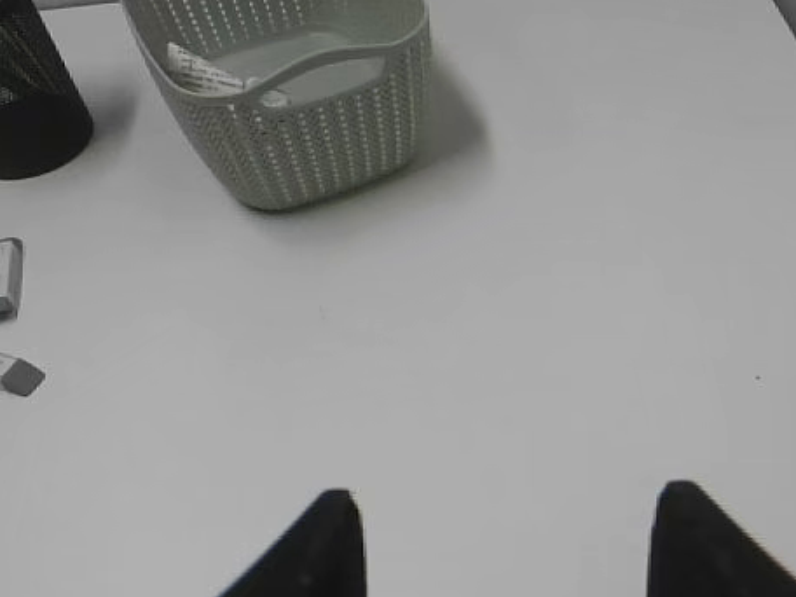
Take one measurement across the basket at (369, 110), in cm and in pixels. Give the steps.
Actual span ~ 13.7 cm
Opposite edges: (164, 97), (426, 97)
Span in pixels = 426 - 164 = 262 px
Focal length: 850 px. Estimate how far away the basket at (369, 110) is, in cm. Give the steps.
Depth = focal length * actual span / span in pixels = 850 * 13.7 / 262 = 44.4 cm
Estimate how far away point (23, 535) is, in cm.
38.1
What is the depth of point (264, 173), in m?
0.469
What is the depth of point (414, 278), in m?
0.464
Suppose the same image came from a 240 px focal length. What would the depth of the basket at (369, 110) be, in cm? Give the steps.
Depth = focal length * actual span / span in pixels = 240 * 13.7 / 262 = 12.5 cm
